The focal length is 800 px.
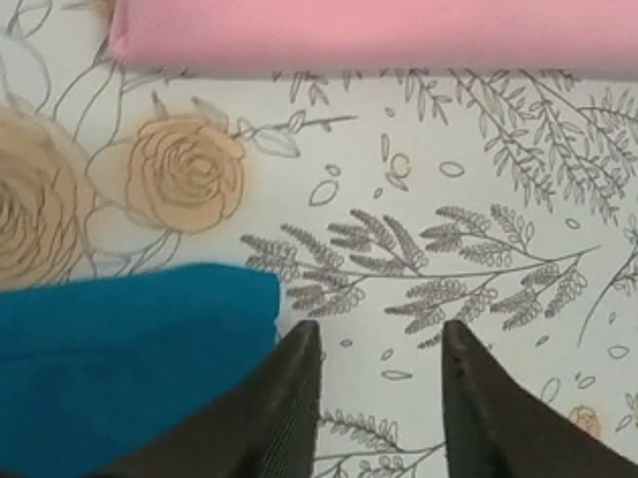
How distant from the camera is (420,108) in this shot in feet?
0.679

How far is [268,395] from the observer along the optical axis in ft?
0.345

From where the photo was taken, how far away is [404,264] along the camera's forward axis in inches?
8.05

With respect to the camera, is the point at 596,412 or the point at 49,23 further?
the point at 596,412

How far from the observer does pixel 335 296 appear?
0.641ft

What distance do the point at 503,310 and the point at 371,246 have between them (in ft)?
0.154

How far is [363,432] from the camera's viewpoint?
19.9cm

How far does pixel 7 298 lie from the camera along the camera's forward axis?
0.160m

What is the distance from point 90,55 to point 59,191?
29 mm

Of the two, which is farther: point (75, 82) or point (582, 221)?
point (582, 221)

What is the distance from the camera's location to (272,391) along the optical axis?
10.7 cm

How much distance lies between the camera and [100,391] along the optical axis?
163 millimetres

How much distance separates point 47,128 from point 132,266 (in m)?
0.033

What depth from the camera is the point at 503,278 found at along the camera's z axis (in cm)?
22.0

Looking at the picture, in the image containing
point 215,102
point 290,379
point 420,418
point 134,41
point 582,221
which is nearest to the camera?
point 290,379

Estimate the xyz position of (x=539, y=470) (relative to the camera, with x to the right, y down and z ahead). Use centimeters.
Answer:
(2.2, 2.3, 7.8)

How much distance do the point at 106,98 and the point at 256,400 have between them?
9.1 cm

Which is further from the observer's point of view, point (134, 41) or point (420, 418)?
point (420, 418)

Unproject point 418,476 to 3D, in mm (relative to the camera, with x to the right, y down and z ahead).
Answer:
(26, 62, 207)

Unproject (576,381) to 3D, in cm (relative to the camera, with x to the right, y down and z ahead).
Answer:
(7.7, 4.3, 23.3)

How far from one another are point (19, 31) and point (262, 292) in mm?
74

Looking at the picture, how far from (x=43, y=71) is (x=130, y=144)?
0.022m

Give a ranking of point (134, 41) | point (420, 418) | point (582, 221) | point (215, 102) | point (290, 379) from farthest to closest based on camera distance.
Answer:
point (582, 221), point (420, 418), point (215, 102), point (134, 41), point (290, 379)
